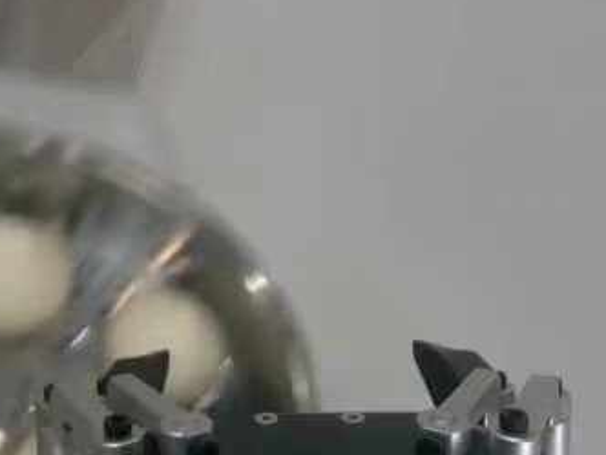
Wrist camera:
<question>Find the distance between the spot at [269, 53] and the spot at [207, 44]. (in inches) Number only.</question>
<answer>5.2</answer>
<question>Assess if the spot at [207, 44] is at a larger distance from the camera than the spot at [386, 63]. Write 1 for yes and 0 for no.</question>
<answer>1</answer>
<question>What's the camera depth reading for the spot at [415, 57]? (in inches) Number only.</question>
<answer>20.9</answer>
<question>Determine the distance from the spot at [386, 63] to the spot at [86, 137]. (in inches) Number only.</question>
<answer>16.3</answer>
<question>Find the depth of the spot at [86, 137]. (in inches) Number only.</question>
<answer>30.0</answer>
